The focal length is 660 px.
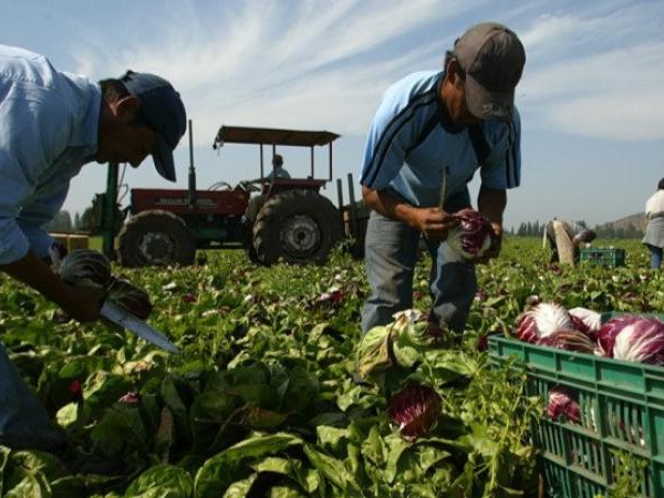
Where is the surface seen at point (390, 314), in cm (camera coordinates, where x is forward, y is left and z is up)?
(335, -30, -34)

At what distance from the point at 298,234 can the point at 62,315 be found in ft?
24.3

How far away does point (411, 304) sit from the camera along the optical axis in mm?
3472

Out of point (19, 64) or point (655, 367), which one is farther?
point (19, 64)

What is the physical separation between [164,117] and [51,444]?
131 cm

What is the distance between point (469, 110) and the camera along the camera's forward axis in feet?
9.08

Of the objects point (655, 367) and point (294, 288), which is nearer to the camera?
point (655, 367)

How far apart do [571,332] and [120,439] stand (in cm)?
171

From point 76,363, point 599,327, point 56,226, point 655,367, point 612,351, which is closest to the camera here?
point 655,367

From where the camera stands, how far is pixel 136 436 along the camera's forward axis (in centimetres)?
255

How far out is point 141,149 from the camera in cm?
254

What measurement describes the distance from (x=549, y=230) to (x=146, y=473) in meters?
12.9

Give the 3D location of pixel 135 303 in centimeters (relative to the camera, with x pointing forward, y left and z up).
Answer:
(289, 84, -23)

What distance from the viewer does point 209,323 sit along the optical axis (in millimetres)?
4951

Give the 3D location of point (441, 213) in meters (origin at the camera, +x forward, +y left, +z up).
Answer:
(2.90, -0.48, 0.16)

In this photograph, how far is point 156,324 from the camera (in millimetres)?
4834

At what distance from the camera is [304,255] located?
12.6 meters

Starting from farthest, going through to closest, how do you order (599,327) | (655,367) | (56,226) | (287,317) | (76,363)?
(56,226) > (287,317) > (76,363) > (599,327) > (655,367)

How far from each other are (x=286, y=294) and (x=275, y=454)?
4.43 m

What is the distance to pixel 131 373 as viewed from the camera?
3182 mm

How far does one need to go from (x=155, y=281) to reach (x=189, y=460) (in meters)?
6.20

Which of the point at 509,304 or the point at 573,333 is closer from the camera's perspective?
the point at 573,333

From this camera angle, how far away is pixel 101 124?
245cm
